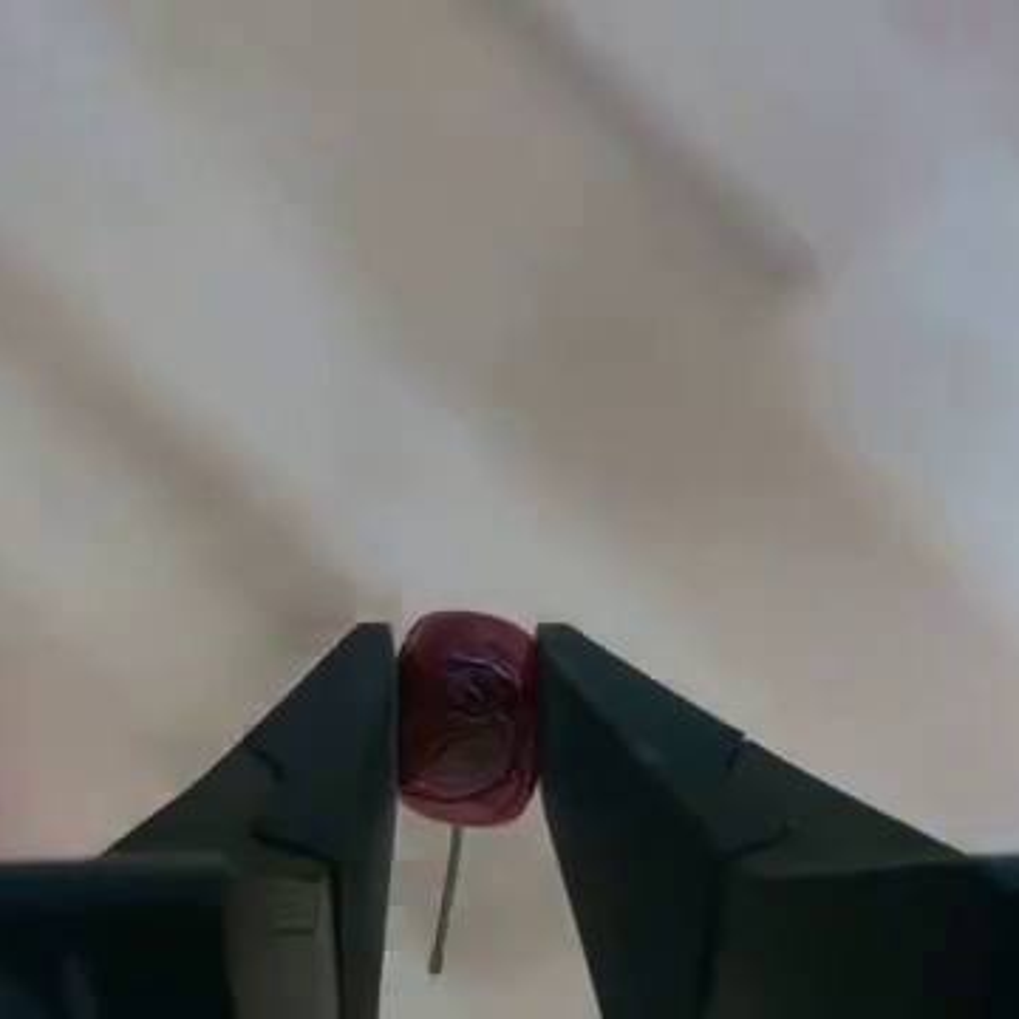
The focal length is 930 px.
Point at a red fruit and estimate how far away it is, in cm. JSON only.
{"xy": [468, 754], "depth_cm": 10.2}
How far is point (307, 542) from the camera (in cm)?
17.3
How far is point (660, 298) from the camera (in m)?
0.146
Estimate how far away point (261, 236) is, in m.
0.159
